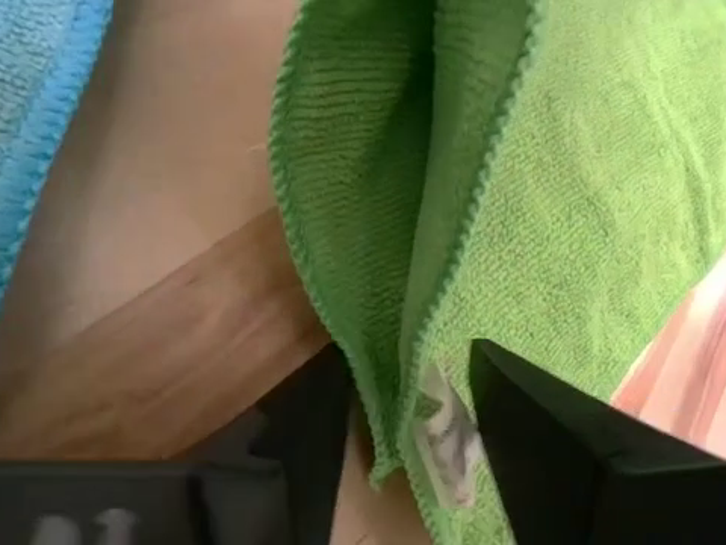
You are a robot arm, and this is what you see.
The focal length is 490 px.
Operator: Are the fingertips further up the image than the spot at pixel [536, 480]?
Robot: Yes.
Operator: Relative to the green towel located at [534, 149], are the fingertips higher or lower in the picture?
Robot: In the picture, the fingertips appear lower than the green towel located at [534, 149].
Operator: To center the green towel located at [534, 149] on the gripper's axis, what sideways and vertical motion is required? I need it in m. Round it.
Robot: In the gripper's own frame, pointing the fingers straight at the green towel located at [534, 149] calls for a shift of 0.05 metres to the right and 0.04 metres up.
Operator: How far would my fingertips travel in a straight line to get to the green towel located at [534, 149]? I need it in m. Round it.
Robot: About 0.09 metres from the green towel located at [534, 149].
